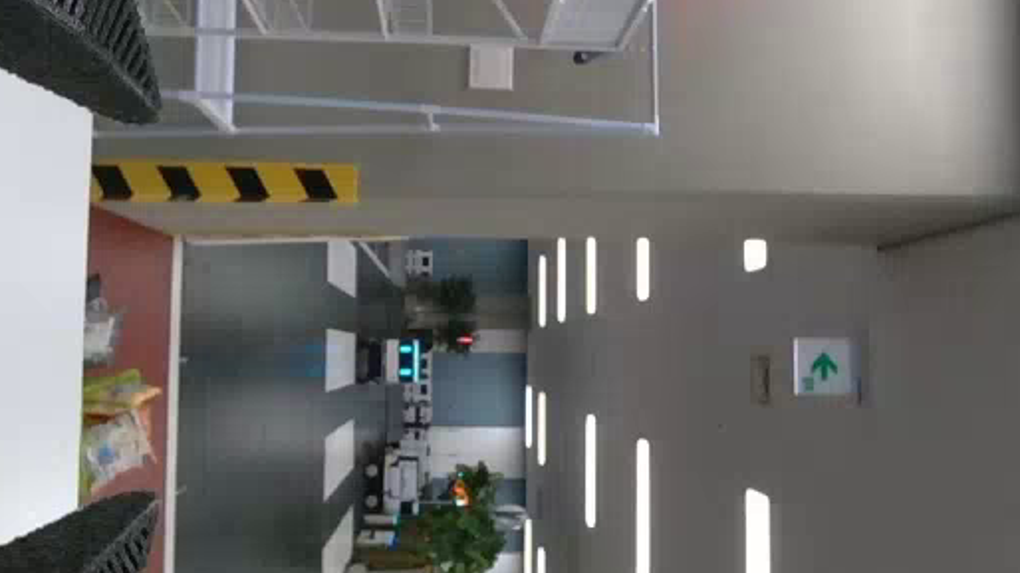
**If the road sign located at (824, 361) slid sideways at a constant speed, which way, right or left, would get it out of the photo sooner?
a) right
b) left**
a) right

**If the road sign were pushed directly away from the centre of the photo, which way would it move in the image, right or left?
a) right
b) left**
a) right

